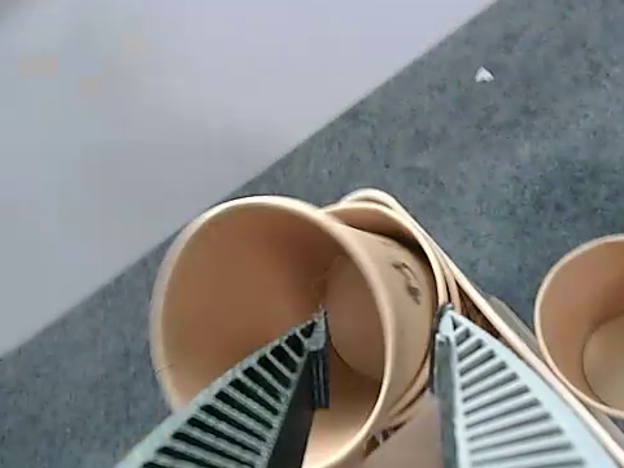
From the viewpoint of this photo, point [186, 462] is 0.091 meters away.
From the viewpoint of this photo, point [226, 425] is 0.099 meters away.
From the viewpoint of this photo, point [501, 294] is 0.340 meters away.
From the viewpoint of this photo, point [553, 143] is 0.354 meters away.
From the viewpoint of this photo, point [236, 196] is 0.493 meters away.
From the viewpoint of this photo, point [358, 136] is 0.440 meters away.
